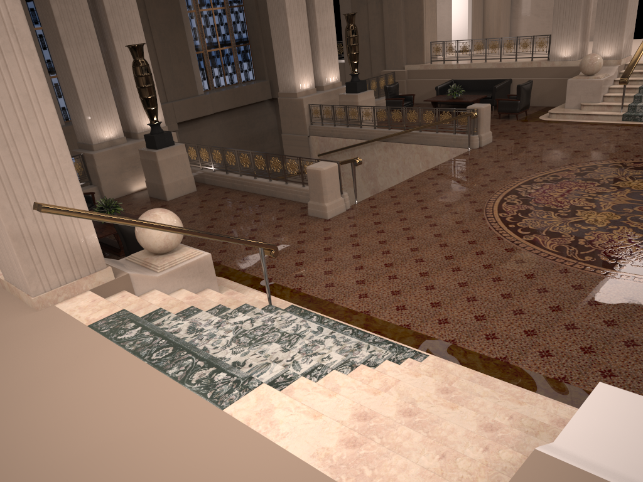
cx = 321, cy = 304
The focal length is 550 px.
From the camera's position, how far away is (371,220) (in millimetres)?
8633

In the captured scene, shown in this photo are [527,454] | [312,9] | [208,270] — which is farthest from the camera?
[312,9]

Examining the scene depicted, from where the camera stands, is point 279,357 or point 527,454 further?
point 279,357

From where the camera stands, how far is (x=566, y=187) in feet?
29.4

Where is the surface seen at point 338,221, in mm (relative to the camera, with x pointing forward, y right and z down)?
(8780, 264, -1322)

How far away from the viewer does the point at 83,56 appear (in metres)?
10.6

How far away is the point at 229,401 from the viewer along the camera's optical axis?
3.37 metres

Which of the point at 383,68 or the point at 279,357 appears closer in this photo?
the point at 279,357

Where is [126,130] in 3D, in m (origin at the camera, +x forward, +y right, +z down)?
(12.06, -4.25, -3.80)

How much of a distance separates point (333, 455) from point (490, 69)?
15.4 m

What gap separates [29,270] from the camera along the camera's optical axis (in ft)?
15.4

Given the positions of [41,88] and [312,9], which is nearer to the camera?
[41,88]

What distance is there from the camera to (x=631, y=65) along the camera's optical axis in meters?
12.3

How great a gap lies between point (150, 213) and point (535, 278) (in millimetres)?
4334

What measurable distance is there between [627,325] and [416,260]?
2.63 meters

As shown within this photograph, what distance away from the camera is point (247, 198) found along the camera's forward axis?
1046 centimetres

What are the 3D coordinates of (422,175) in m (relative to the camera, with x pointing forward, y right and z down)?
(10.47, 1.91, -2.44)

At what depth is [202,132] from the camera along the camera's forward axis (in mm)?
20887

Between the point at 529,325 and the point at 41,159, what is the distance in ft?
15.4

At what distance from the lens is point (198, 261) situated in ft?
19.3

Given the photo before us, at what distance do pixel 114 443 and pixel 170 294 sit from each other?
2763mm

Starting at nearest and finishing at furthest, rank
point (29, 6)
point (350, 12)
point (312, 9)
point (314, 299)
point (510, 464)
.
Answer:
point (510, 464), point (314, 299), point (312, 9), point (29, 6), point (350, 12)

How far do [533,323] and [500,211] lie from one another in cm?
333
